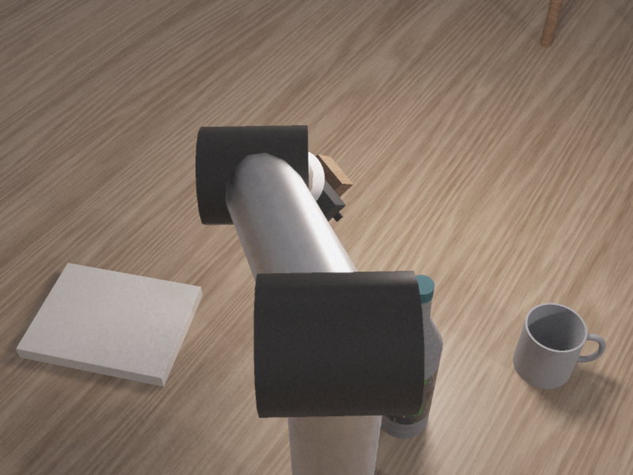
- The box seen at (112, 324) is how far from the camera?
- ~3.9 feet.
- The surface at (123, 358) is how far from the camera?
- ~3.7 feet.
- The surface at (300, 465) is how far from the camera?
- ~2.2 feet.
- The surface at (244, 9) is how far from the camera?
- ~6.1 feet.
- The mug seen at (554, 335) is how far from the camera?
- ~3.8 feet.
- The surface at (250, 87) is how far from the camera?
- ~5.4 feet.
